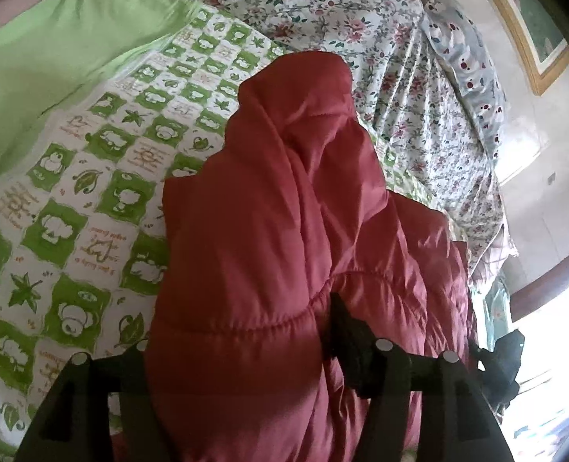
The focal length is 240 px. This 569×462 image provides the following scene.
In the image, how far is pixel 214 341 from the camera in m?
0.070

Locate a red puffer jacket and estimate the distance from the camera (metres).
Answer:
(276, 195), 0.094 metres

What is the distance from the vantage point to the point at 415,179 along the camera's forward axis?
605 millimetres

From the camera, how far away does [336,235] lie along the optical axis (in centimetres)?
11.9

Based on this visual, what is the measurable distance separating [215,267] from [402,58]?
545mm

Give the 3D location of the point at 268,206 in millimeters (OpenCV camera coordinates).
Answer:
(-6, -9, 91)

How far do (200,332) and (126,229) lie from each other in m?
0.121

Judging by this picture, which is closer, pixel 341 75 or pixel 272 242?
pixel 272 242

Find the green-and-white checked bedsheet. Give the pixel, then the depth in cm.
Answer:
(80,213), 12.6 cm

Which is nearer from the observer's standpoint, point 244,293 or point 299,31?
point 244,293

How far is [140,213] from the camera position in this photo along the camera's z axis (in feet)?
0.525

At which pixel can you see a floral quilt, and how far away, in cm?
(393,58), 36.7 cm

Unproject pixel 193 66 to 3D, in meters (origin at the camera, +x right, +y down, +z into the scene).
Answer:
(-0.134, -0.256, 0.290)

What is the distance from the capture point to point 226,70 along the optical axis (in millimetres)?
330

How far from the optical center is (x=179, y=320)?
72 mm

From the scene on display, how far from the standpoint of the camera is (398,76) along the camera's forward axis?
39.7cm

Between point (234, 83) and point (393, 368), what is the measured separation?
40.2cm

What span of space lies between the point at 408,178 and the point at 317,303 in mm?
595

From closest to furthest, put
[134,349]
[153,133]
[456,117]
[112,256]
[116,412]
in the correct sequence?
[134,349], [116,412], [112,256], [153,133], [456,117]

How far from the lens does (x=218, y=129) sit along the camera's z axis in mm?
263
